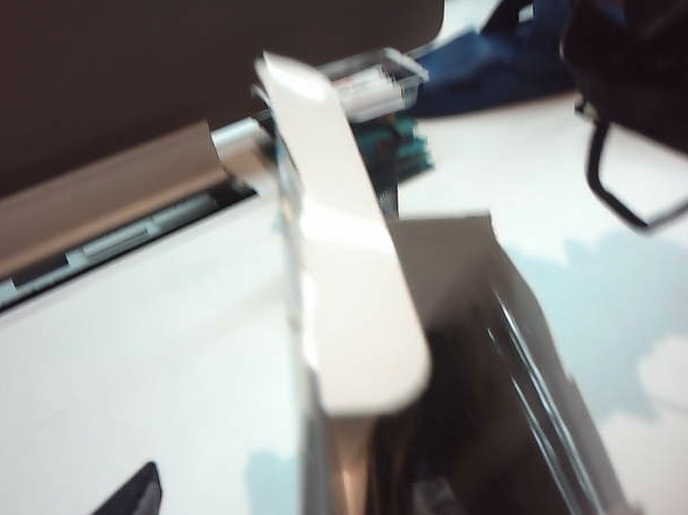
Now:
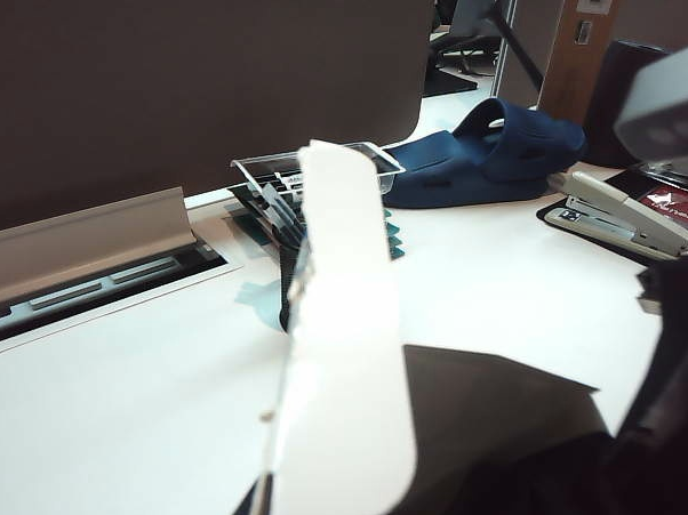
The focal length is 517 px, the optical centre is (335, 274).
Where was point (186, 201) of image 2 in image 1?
[213, 135]
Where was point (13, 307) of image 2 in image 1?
[68, 255]
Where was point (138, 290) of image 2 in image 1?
[179, 229]
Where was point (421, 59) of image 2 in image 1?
out of view
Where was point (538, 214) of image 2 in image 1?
[577, 106]
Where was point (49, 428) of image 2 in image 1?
[117, 360]
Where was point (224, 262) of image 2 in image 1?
[257, 195]
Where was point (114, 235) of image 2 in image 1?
[149, 178]
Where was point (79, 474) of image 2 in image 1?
[148, 397]
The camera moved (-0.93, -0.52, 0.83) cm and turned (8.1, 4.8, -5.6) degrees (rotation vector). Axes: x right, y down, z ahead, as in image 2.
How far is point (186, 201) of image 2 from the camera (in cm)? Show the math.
Match in image 1: (213, 135)
Lens distortion: small
Corrected for the turn = (213, 135) rotated by (-8.1, -4.8, 5.6) degrees = (181, 196)
Parallax in x = 181 - 186 = -5 px, too small to triangulate
Depth by eye ≈ 68.6 cm
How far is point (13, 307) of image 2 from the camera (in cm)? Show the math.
Match in image 1: (68, 255)
Lens distortion: small
Corrected for the turn = (68, 255) rotated by (-8.1, -4.8, 5.6) degrees = (10, 300)
Parallax in y = 300 - 307 = -7 px, too small to triangulate
Depth by eye ≈ 49.7 cm
